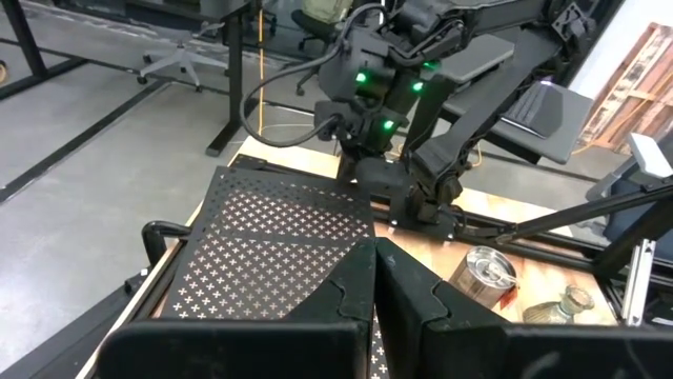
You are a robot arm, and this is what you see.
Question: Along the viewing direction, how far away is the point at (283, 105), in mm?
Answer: 2618 millimetres

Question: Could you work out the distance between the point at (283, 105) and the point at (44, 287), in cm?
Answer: 183.5 centimetres

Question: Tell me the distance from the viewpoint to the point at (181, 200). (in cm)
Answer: 168.8 centimetres

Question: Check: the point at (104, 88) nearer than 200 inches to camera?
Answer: yes

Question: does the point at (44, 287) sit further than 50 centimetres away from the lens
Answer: yes

